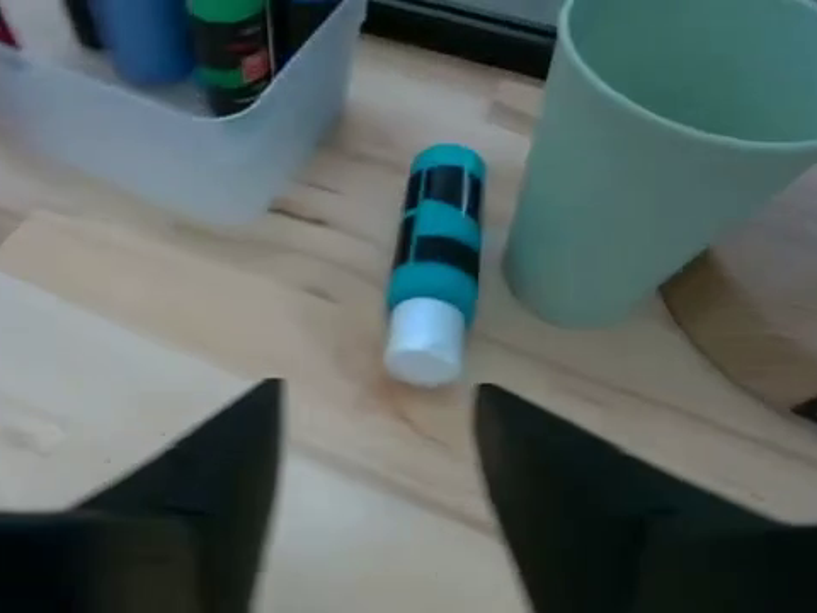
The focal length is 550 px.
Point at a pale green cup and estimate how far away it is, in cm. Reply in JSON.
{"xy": [669, 154], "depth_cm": 14.0}
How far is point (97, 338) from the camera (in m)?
0.218
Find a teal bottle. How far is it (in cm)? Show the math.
Pixel: (436, 256)
Edge pixels: (393, 259), (479, 270)
Span in the image = sqrt((479 - 393)^2 + (270 - 259)^2) = 87 px
Real span: about 3.2 cm
Distance from the camera = focal length * real span / span in the image = 550 * 3.2 / 87 = 20.2 cm
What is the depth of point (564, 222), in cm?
17.9
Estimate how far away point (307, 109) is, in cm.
24.4
